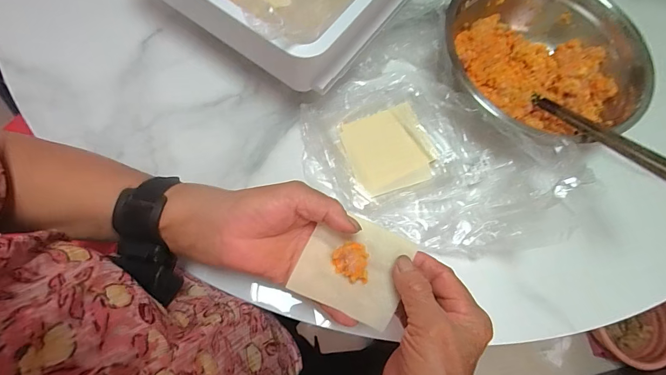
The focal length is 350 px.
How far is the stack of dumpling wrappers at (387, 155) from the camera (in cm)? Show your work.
Edge pixels: (348, 166), (429, 138)
Real span ≈ 9.8 cm
Span in pixels = √((429 - 348)² + (166 - 138)²) = 86 px
Distance from the camera = focal length × real span / span in pixels = 350 × 9.8 / 86 = 39.9 cm
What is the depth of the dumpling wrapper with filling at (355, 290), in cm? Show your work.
Edge pixels: (299, 257), (398, 303)
Real span ≈ 8.6 cm
Span in pixels = √((398 - 299)² + (303 - 257)²) = 109 px
Distance from the camera = focal length × real span / span in pixels = 350 × 8.6 / 109 = 27.6 cm
